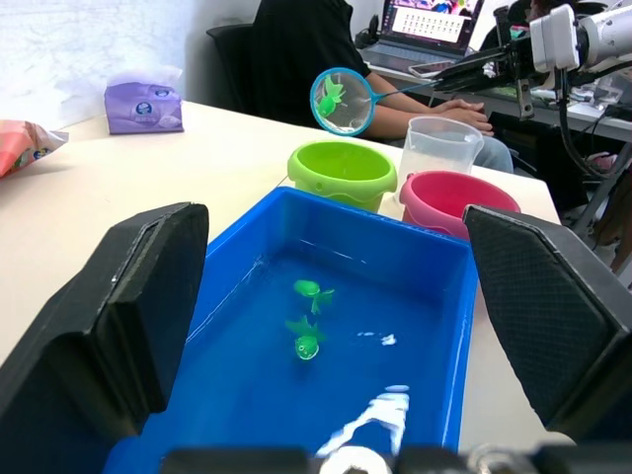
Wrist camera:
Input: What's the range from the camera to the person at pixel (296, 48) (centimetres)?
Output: About 96.3 cm.
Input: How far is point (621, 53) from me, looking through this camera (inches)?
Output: 14.1 in from the camera.
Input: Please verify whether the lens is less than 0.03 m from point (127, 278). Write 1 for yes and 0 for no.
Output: 0
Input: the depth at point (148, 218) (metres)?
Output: Around 0.075 m.
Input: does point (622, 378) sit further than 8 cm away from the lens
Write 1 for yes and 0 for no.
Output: 0
